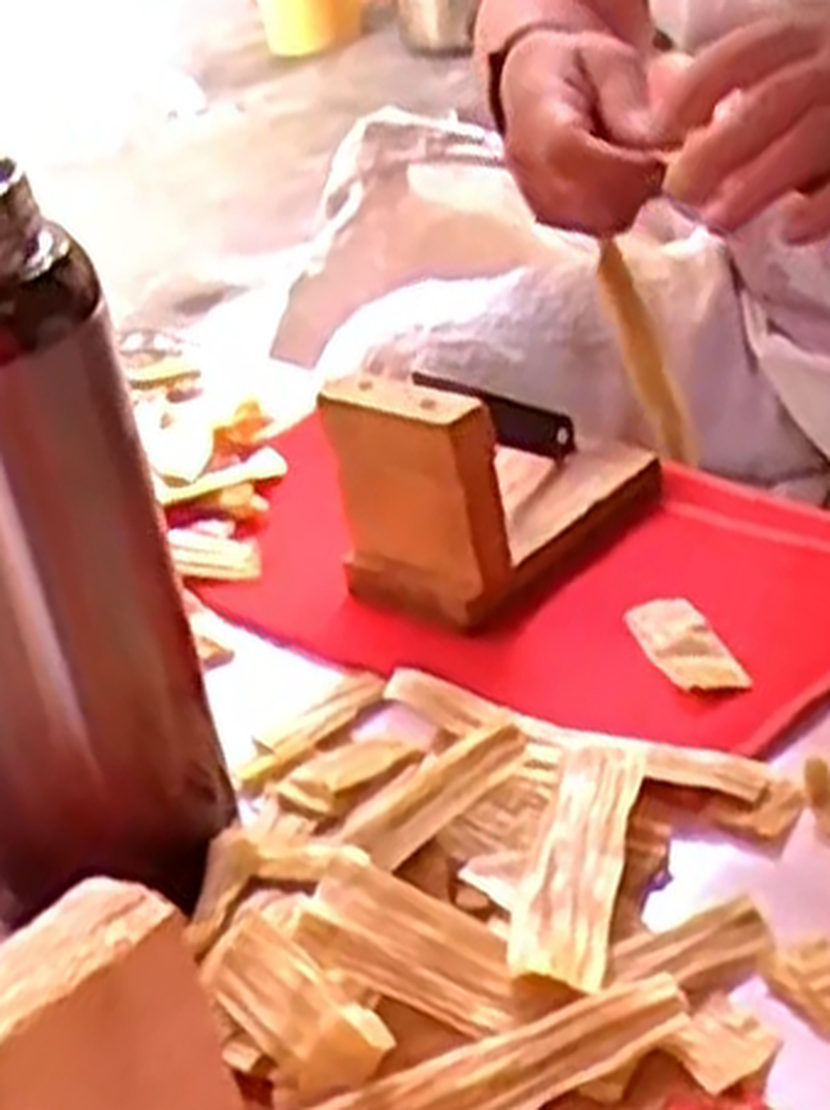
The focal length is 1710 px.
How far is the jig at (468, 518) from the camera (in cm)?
60.0
